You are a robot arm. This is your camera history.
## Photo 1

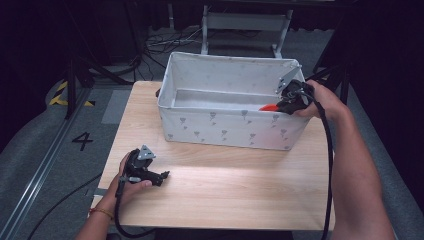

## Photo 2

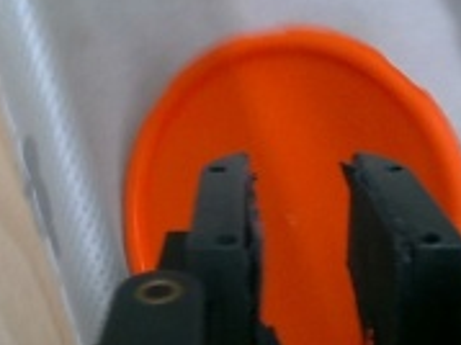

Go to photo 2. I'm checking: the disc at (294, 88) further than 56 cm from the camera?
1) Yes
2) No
2) No
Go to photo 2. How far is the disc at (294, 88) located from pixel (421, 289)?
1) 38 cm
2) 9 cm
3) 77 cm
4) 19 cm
4) 19 cm
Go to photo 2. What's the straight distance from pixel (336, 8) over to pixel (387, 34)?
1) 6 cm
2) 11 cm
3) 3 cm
3) 3 cm
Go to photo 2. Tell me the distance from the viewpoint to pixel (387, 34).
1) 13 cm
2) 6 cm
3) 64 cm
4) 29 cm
4) 29 cm
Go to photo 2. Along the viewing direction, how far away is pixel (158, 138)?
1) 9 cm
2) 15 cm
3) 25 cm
3) 25 cm
